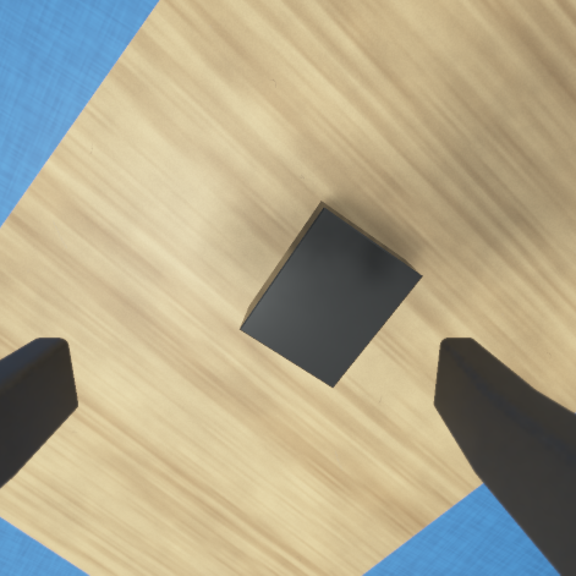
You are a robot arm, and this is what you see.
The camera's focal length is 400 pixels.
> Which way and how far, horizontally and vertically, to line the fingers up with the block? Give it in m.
right 0.026 metres and up 0.001 metres
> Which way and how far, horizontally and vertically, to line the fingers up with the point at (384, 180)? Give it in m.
right 0.053 metres and up 0.048 metres
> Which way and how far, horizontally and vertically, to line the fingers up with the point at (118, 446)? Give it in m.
left 0.092 metres and down 0.102 metres
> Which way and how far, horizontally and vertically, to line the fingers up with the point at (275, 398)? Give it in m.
right 0.000 metres and down 0.068 metres
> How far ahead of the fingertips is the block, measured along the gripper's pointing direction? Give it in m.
approximately 0.065 metres
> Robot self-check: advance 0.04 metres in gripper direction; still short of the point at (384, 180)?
yes
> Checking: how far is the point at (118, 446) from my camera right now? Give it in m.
approximately 0.234 metres
